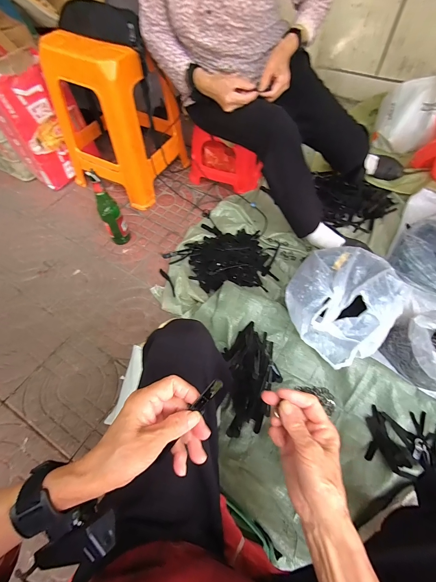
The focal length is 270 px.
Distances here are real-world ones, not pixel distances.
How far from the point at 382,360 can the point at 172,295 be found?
25.21 inches

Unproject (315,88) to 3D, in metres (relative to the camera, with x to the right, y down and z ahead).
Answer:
(0.279, -0.580, 0.789)

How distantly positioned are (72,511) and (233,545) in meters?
0.31

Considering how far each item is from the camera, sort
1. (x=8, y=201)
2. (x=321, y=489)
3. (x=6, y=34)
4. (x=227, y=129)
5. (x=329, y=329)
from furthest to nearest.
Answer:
(x=8, y=201)
(x=6, y=34)
(x=227, y=129)
(x=329, y=329)
(x=321, y=489)

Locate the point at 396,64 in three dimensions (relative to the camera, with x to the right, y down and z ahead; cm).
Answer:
(79.7, -100.7, 122.4)

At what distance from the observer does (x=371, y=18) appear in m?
1.14

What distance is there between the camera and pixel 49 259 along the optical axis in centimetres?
96.4

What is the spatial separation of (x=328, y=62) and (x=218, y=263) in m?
1.22

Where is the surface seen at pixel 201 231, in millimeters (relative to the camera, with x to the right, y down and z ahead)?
(-62, -216, 1004)

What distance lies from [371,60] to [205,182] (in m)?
0.94

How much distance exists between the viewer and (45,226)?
1.04 meters

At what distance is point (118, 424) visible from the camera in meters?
0.25

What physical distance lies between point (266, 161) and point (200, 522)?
2.489 feet

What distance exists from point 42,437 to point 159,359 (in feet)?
1.74

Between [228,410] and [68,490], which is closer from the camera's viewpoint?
[68,490]

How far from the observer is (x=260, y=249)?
0.98 m

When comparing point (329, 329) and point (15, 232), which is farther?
point (15, 232)

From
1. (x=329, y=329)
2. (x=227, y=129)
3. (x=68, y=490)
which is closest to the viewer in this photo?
(x=68, y=490)

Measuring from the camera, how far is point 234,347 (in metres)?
0.79

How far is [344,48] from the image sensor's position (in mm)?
1256

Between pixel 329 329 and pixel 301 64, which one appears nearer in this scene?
pixel 329 329

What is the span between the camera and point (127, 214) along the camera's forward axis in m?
1.07

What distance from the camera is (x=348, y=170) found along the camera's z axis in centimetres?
89.3
